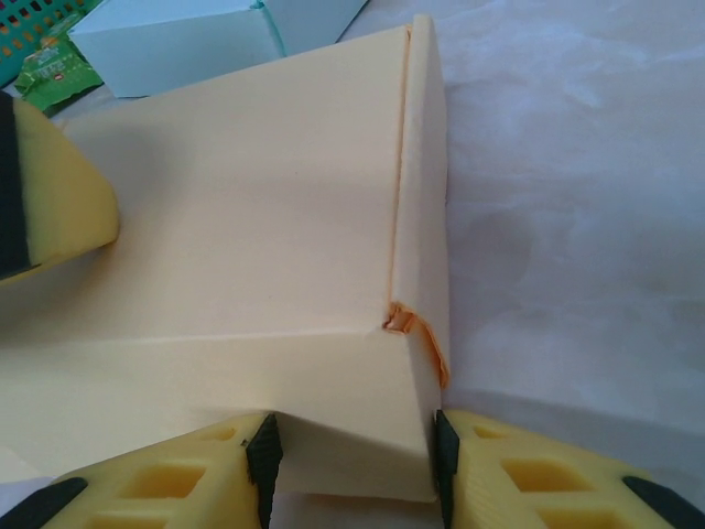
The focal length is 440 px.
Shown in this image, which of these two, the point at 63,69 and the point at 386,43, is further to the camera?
the point at 63,69

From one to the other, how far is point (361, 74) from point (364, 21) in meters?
0.14

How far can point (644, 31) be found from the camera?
0.514 ft

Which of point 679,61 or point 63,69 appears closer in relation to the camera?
point 679,61

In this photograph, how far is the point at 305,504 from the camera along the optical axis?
0.10 meters

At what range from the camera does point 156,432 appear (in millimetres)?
103

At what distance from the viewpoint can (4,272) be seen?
81 mm

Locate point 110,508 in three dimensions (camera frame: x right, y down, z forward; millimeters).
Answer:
(-32, 32, 57)

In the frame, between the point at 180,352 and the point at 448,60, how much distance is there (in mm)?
165

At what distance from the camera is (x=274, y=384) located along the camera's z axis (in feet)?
0.28

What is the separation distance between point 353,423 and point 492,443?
0.03 m

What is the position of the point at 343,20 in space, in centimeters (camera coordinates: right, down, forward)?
(-0.5, -12.9, 22.3)

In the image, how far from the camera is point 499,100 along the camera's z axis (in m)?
0.16

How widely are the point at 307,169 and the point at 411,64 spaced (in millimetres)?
43

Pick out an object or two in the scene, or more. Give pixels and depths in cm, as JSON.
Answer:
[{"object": "paper box", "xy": [241, 241], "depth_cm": 9.5}]

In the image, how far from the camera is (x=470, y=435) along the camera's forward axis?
0.08m

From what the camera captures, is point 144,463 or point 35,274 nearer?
point 144,463

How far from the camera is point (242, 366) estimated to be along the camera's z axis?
83mm
